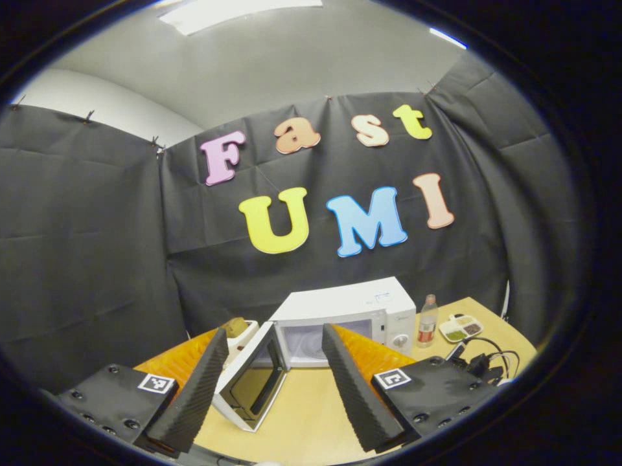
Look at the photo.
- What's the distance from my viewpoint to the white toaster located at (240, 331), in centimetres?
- 70.9cm
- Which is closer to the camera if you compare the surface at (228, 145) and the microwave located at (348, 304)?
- the microwave located at (348, 304)
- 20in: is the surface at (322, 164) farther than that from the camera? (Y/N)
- Y
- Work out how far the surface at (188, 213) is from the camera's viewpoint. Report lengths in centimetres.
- 105.3cm
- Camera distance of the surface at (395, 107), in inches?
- 42.6in
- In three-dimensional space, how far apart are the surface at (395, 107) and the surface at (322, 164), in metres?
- 0.767m
